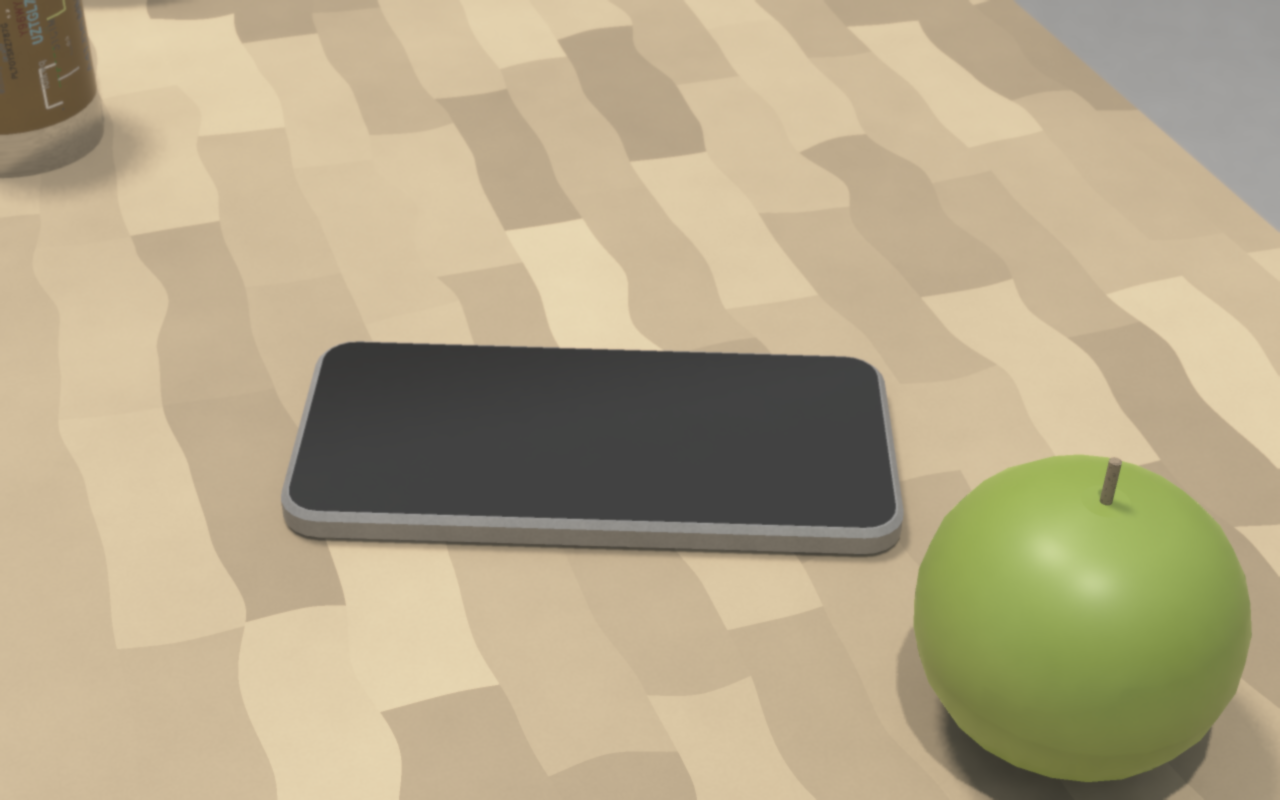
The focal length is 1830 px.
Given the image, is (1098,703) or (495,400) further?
(495,400)

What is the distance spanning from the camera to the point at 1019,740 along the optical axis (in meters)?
0.358

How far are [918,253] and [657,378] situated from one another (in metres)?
0.109

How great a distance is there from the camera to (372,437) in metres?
0.454

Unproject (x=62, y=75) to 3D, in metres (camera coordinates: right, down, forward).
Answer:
(-0.175, -0.098, 0.555)

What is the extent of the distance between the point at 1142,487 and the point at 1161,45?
72.93 inches

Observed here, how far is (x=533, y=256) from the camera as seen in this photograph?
0.536 meters

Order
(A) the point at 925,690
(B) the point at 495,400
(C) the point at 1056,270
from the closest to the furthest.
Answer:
(A) the point at 925,690, (B) the point at 495,400, (C) the point at 1056,270

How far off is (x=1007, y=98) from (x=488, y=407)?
248 millimetres

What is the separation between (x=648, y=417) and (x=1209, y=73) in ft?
5.720

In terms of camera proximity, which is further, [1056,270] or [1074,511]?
[1056,270]

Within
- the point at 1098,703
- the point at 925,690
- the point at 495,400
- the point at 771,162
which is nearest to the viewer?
the point at 1098,703

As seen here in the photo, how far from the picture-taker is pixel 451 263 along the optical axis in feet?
1.745

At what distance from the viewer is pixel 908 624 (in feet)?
1.372

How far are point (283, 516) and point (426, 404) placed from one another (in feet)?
0.160

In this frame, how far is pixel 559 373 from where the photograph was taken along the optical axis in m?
0.477

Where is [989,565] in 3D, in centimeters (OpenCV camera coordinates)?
(6.8, 3.2, 35.6)

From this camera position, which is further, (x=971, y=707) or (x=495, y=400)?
(x=495, y=400)

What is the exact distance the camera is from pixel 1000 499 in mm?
366

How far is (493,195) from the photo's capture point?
0.562 m

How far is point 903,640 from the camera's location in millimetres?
414

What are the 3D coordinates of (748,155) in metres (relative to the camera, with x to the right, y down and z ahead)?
(0.035, -0.078, 0.586)

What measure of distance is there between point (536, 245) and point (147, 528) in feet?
0.509
